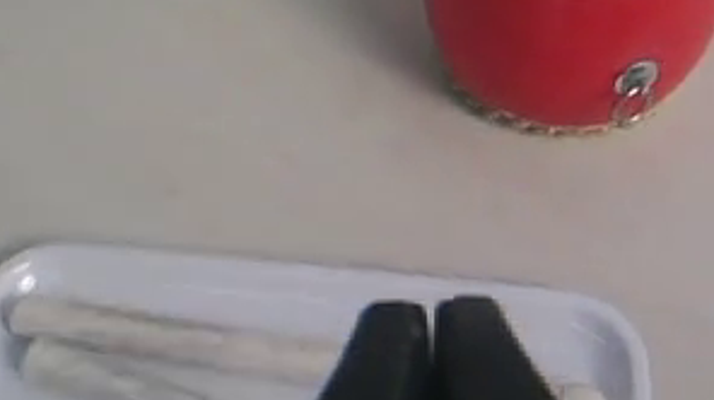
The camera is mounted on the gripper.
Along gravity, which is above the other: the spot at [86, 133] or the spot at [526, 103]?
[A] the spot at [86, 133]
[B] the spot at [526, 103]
B
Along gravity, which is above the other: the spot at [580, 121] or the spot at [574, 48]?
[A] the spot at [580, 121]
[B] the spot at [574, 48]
B
